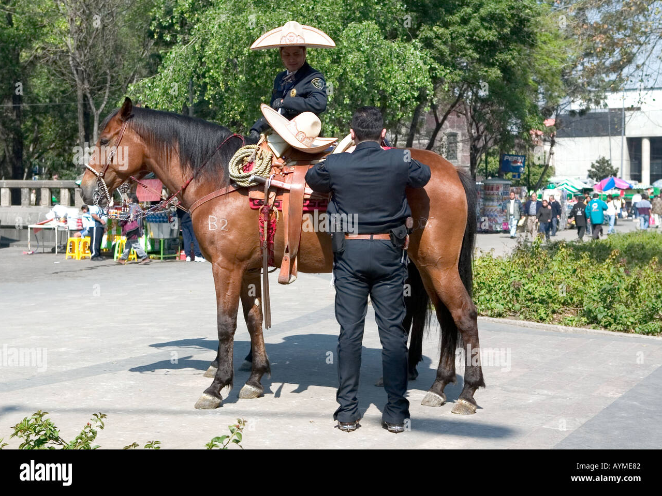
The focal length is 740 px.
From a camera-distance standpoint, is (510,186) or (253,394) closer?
(253,394)

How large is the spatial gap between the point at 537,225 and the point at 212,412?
2521cm

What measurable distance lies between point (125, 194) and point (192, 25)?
2112 cm

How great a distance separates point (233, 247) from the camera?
637cm

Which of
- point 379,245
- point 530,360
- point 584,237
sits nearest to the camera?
point 379,245

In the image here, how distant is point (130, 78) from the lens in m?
32.9

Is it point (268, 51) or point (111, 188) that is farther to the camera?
point (268, 51)

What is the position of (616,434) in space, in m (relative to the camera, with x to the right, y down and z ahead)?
(2.08, 1.36, 5.41)

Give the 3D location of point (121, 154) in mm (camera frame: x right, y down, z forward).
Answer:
(-1865, -835, 6600)

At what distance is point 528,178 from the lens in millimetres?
43637

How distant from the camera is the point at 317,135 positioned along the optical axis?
20.9 ft

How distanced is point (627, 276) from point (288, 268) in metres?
6.74

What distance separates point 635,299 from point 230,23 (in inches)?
536

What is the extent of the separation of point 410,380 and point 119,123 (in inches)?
145

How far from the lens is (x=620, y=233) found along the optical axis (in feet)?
89.0

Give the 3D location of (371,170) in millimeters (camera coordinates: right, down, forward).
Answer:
(303, -571, 5481)

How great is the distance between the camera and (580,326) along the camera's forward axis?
10.1 m

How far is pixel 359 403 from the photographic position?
6.43 metres

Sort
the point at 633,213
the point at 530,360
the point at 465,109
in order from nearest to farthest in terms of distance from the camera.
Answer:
the point at 530,360
the point at 465,109
the point at 633,213

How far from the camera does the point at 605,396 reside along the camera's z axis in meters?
6.56

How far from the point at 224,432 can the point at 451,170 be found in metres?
2.91

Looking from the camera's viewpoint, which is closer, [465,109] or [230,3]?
[230,3]

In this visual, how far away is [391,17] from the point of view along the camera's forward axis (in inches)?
953
